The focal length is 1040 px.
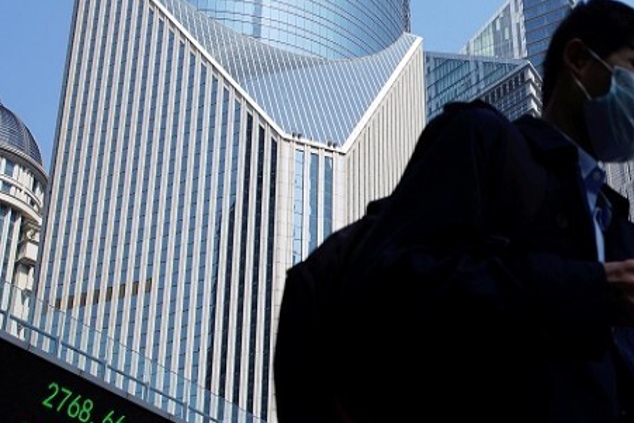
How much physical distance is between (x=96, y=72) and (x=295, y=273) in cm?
8124

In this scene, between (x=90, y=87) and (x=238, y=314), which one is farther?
(x=90, y=87)

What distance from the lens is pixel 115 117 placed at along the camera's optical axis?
78.0 m

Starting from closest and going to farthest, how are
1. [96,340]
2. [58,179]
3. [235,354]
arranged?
[96,340]
[235,354]
[58,179]

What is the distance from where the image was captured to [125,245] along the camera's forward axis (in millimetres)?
72516

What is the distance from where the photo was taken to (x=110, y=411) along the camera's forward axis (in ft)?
31.6

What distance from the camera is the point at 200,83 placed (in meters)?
75.3

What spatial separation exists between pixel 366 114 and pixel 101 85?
2001 cm

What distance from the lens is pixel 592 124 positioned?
1936mm

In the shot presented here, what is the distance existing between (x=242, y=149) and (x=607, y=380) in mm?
70581

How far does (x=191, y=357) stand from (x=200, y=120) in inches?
692

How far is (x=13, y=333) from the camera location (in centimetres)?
938

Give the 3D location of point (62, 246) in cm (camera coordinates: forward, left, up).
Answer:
(7481, 1780, -249)

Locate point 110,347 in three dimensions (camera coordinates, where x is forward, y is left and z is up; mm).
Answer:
(10968, 2133, -1415)

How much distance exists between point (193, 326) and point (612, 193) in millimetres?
66107

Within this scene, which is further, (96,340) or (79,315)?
(79,315)

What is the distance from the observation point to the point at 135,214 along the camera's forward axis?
7303 centimetres

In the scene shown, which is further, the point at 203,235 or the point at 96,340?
the point at 203,235

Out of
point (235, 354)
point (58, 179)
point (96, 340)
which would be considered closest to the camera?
point (96, 340)

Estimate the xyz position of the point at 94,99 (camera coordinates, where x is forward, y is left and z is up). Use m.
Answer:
(79.47, 16.47, 8.36)

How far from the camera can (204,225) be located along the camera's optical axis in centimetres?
7044

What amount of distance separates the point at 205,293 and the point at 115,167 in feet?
45.1

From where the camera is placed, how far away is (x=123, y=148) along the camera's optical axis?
251ft
